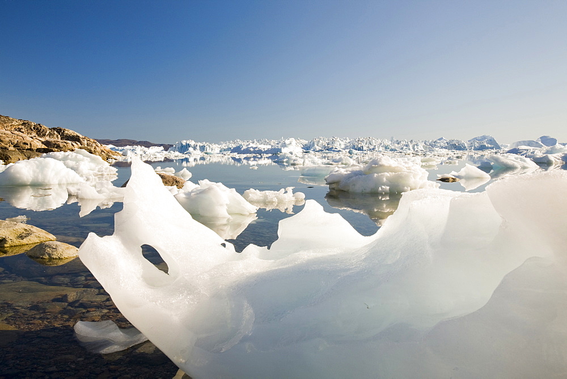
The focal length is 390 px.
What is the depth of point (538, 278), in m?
2.073
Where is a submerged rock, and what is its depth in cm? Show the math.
Pixel: (53, 251)
Edge pixels: (27, 252), (78, 251)
Size in pixels = sqrt((78 - 27)^2 + (252 - 251)^2) = 51 px
True size ≈ 44.5 cm
Distance = focal length * true size / size in pixels = 390 * 44.5 / 51 = 340.3 cm
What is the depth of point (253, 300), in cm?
224.5
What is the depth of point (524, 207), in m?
2.065
